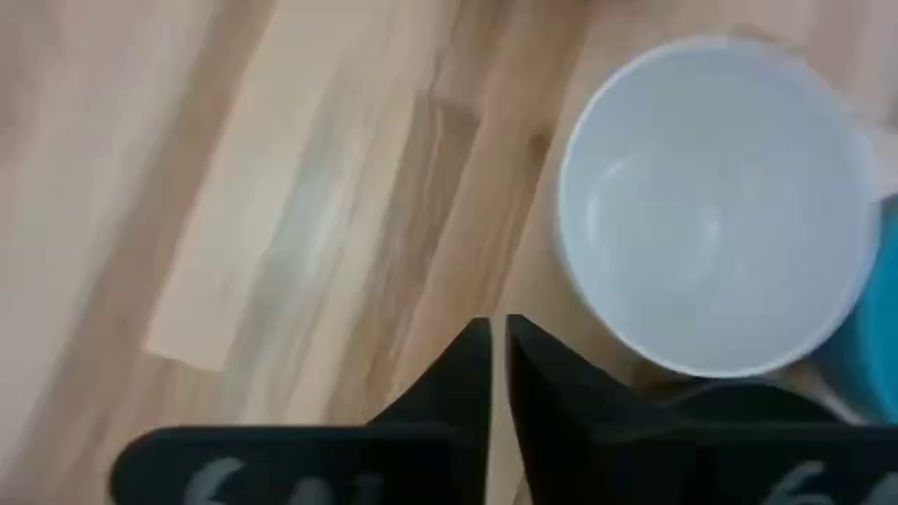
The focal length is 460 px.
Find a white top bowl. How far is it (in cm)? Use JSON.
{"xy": [719, 223], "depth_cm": 25.2}
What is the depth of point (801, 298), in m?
0.223
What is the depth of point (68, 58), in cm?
24.1
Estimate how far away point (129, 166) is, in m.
0.243
